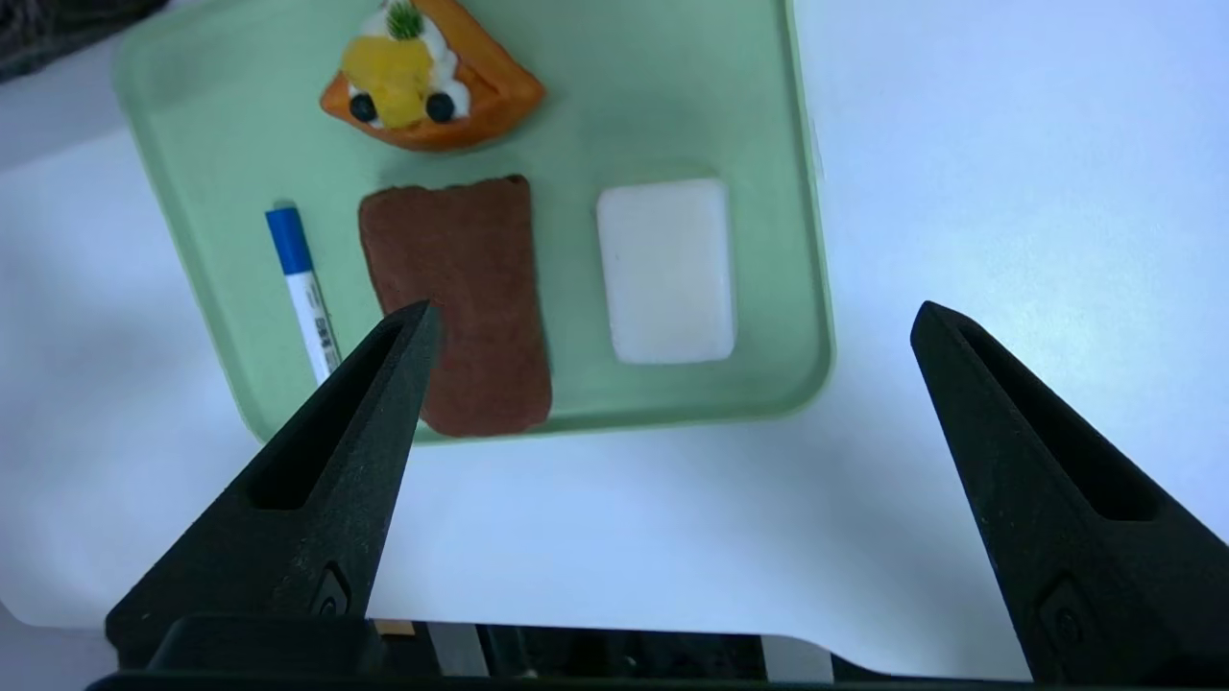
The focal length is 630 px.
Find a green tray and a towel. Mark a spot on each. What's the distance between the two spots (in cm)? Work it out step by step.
Green tray: pixel (787, 289), depth ≈ 30.1 cm
Towel: pixel (456, 297), depth ≈ 28.4 cm
Offset in the image plane ≈ 15.6 cm
Depth offset = 30.1 − 28.4 = 1.7 cm
Distance = √(offset in the image plane² + depth offset²) = √(15.6² + 1.7²) = 15.7 cm
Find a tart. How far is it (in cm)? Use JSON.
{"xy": [432, 81], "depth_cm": 27.0}
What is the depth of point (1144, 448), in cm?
27.7
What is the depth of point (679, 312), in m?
0.291
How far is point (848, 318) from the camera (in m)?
0.298
